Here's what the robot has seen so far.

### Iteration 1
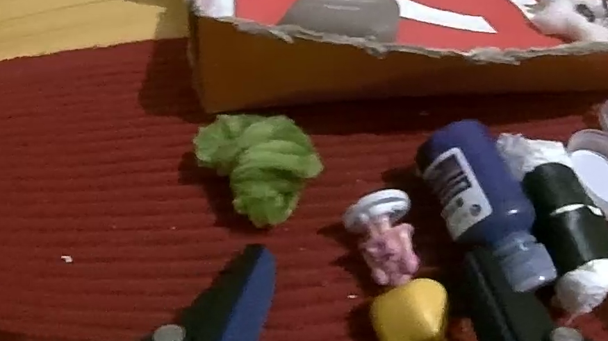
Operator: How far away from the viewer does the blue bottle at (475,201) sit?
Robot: Depth: 12.0 centimetres.

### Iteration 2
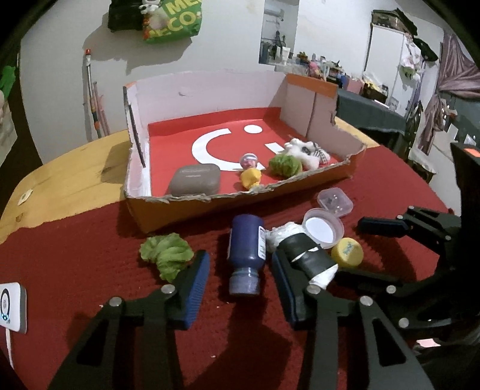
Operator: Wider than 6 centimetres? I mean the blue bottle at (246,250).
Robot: no
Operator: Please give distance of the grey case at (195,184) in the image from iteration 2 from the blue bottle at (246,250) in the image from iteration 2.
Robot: About 7.7 centimetres.
